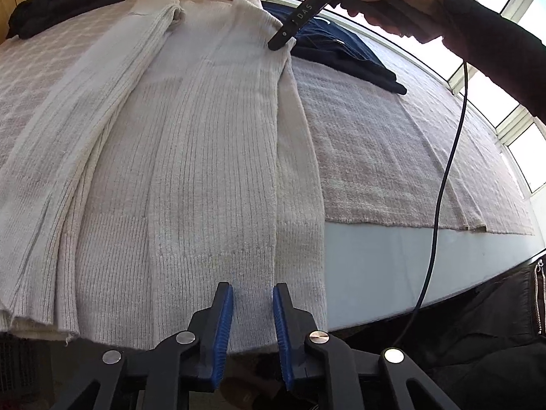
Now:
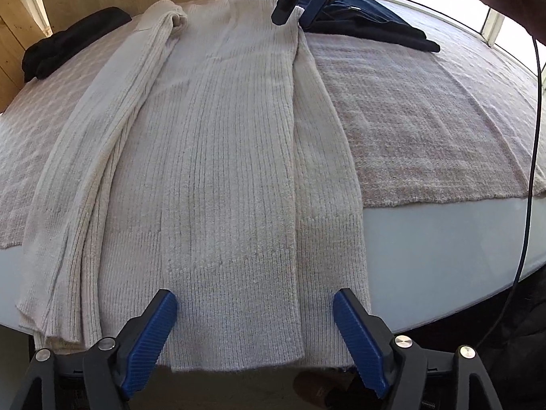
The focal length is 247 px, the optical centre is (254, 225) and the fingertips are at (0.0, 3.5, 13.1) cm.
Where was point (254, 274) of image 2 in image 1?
[241, 267]
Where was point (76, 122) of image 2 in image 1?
[65, 91]
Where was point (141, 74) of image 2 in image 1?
[138, 60]
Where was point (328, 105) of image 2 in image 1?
[305, 128]
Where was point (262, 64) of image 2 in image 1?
[252, 78]
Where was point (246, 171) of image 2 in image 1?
[234, 174]
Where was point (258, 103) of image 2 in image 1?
[247, 115]
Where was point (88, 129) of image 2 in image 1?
[80, 101]
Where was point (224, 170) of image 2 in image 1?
[213, 170]
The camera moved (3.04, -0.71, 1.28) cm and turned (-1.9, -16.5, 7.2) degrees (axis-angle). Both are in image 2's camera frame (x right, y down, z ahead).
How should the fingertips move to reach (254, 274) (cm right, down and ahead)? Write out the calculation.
In image 1: (241, 267)
Lens distortion: small
Without the rotation = (241, 267) rotated by (1.9, 16.5, -7.2) degrees = (318, 256)
Shift in x = 318 - 254 = 64 px
Pixels from centre = 318 - 254 = 64 px
Depth = (focal length * move right - pixels from centre * move ahead) / shift = (247 * 3.04 - 64 * 1.28) / 64 = (750.88 - 81.92) / 64 = 668.96 / 64 = 10.5 cm
Right of the camera = (x - centre x) * depth / focal length = (254 - 254) * 10.5 / 247 = 0.0 cm
Down from the camera = (y - centre y) * depth / focal length = (274 - 225) * 10.5 / 247 = 2.1 cm
From the fingertips = (right, down, depth) - fingertips = (0.0, 2.1, 10.5) - (0.0, 3.5, 13.1) = (0.0, -1.4, -2.6) cm
Would closing now pinch that exact spot? no
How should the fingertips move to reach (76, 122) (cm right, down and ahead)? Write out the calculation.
In image 1: (65, 91)
Lens distortion: too large to triangulate
Depth: about 15.3 cm
Right of the camera: about -15.0 cm
Down from the camera: about -8.6 cm
From the fingertips = (right, down, depth) - fingertips = (-15.0, -8.6, 15.3) - (0.0, 3.5, 13.1) = (-15.0, -12.1, 2.2) cm
Would closing now pinch that exact spot? no
